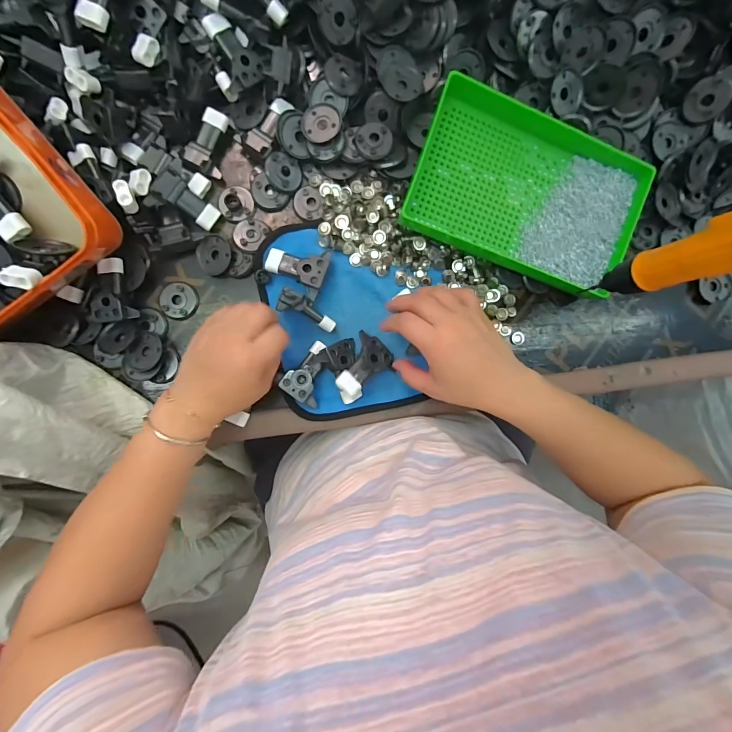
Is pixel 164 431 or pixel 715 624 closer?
pixel 715 624

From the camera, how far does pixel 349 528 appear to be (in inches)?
10.81

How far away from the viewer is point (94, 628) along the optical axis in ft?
0.892

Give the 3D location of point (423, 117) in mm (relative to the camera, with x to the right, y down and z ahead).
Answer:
(62, -270, 391)

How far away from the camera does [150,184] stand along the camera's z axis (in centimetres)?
36.7

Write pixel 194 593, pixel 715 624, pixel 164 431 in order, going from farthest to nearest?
pixel 194 593, pixel 164 431, pixel 715 624

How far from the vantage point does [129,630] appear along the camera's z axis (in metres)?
0.292

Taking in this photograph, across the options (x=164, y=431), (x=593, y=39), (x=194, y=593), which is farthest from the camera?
(x=194, y=593)

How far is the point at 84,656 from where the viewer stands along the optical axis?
0.260m

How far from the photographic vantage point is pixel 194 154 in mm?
387

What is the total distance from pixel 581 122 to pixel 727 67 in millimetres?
156

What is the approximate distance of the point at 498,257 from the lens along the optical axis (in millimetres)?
387

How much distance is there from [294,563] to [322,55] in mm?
483

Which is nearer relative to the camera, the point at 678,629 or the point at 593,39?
the point at 678,629

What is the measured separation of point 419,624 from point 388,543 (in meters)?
0.052

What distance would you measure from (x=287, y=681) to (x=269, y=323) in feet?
0.803

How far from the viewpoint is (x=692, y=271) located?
0.253 m

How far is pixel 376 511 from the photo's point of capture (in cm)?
28.2

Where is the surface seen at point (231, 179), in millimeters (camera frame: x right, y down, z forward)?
(-152, -211, 409)

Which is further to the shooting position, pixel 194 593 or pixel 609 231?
pixel 194 593

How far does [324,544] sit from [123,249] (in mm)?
357

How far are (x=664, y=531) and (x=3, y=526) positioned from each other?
0.692 meters

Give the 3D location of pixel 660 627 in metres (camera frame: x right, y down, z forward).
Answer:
(0.158, 0.140, 0.193)
